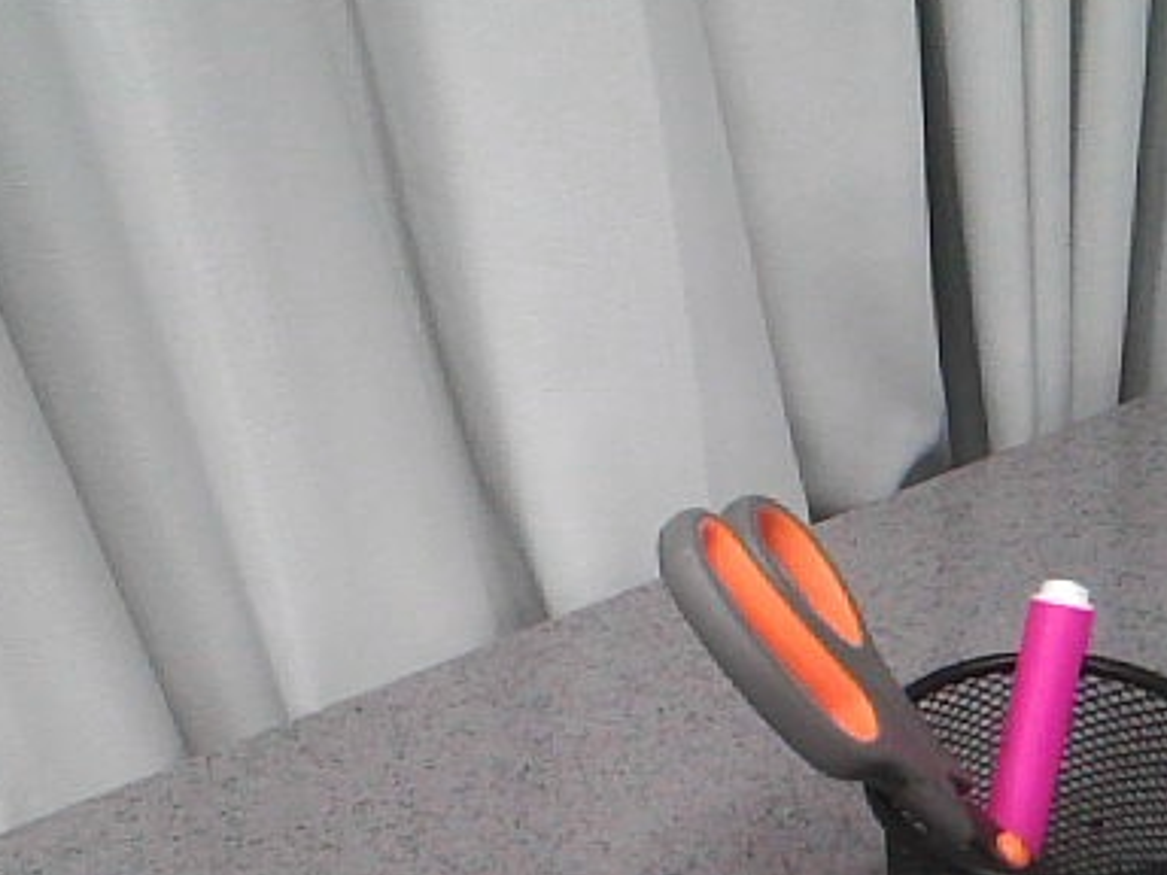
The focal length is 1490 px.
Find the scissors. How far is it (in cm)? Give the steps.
Location: (755, 584)
Endpoints: (708, 512), (908, 813)
Span in the image = sqrt((908 - 708)^2 + (813 - 512)^2) = 361 px
Actual span: about 8.2 cm
Distance = focal length * actual span / span in the image = 1490 * 8.2 / 361 = 33.8 cm
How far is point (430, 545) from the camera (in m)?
0.577
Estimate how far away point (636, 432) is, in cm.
59.1
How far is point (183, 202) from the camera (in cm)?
46.0
